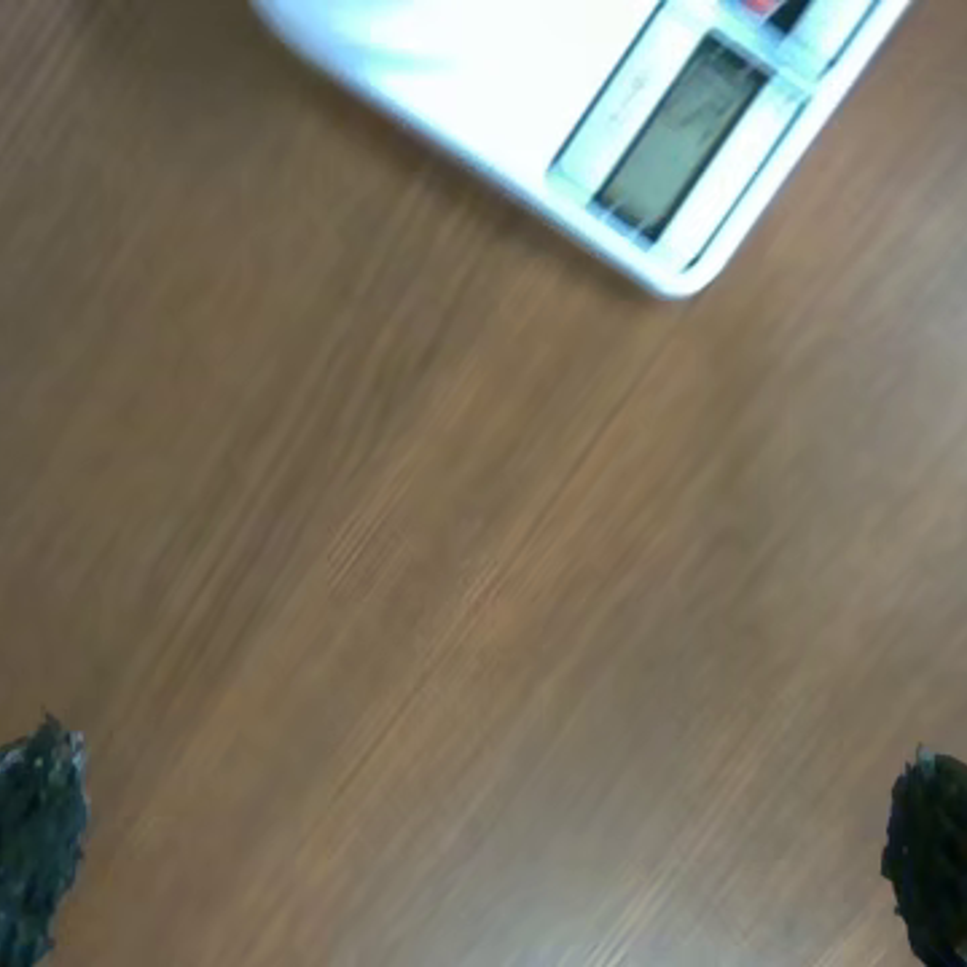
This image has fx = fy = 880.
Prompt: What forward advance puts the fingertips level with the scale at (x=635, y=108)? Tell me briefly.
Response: The scale at (x=635, y=108): 0.222 m.

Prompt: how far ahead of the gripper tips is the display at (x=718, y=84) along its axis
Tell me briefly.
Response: Approximately 0.225 m.

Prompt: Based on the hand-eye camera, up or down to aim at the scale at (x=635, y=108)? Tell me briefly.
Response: Up, in the camera frame.

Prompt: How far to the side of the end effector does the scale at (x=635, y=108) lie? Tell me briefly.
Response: Roughly 0.042 m right.

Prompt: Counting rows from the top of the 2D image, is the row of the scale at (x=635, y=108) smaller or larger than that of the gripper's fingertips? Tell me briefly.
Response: The row number is smaller for the scale at (x=635, y=108).

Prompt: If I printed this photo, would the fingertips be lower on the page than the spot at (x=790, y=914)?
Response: No.

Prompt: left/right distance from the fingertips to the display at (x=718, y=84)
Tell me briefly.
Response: 0.067 m right, approximately.

